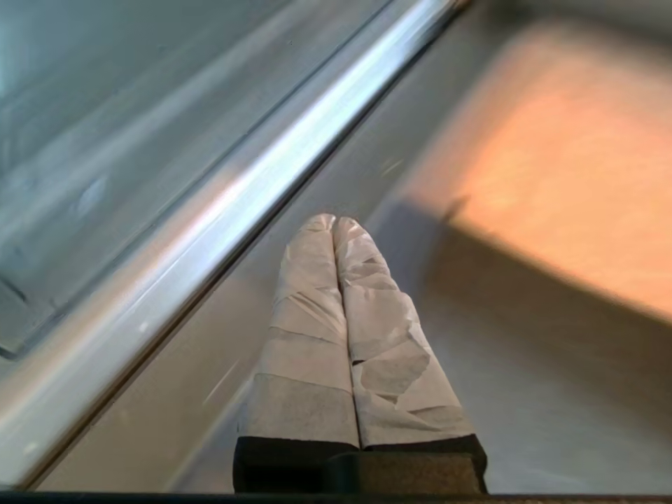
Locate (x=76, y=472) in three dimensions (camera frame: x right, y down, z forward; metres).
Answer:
(-0.141, 0.120, 0.233)

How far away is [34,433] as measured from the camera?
0.220 metres

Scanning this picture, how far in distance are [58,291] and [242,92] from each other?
191mm

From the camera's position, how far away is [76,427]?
0.243 m

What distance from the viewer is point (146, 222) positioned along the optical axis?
274mm

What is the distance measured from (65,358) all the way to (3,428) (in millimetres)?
41

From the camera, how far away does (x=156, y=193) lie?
28.3 cm

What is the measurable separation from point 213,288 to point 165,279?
1.43 inches

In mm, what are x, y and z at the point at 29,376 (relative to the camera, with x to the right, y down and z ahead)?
(-155, 63, 216)

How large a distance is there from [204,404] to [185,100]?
0.203m

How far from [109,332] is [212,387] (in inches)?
2.65

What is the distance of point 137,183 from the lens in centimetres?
28.1

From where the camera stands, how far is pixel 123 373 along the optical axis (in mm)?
265

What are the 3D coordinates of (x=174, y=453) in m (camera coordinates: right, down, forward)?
(-0.089, 0.112, 0.244)

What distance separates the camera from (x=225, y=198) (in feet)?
0.996

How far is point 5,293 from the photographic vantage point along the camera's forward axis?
22.7 cm

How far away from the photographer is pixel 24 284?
234 mm

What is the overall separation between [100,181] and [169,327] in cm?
10.2
